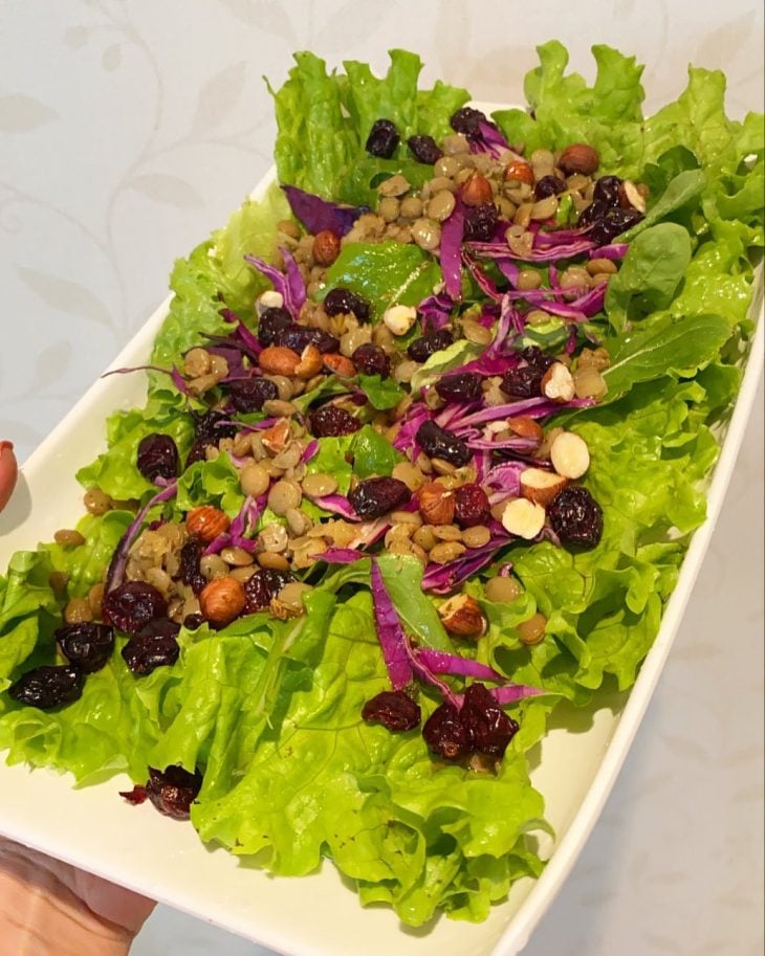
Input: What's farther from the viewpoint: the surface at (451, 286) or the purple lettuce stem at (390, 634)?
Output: The surface at (451, 286).
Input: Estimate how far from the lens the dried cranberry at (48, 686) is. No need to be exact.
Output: Approximately 295 mm.
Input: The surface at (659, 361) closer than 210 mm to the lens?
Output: No.
